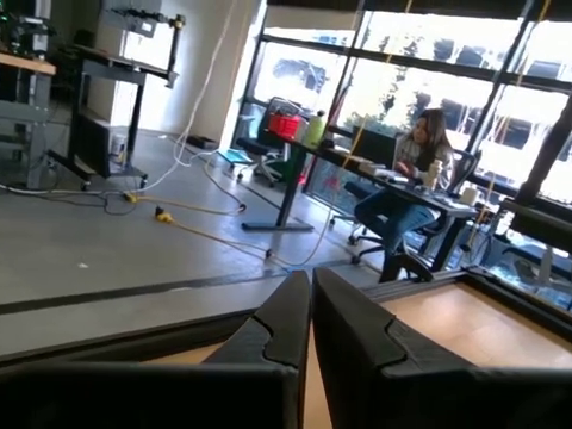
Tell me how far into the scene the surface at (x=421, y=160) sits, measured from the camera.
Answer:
Approx. 2515 millimetres
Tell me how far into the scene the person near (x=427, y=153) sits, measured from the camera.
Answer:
Approx. 2516 millimetres
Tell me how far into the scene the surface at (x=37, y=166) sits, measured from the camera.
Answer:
Approx. 2594 millimetres
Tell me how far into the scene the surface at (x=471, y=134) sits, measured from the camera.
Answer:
Approx. 3199 millimetres
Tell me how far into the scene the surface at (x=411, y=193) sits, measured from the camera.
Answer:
Approx. 2029 millimetres
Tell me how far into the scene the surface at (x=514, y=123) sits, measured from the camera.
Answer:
Approx. 3018 millimetres
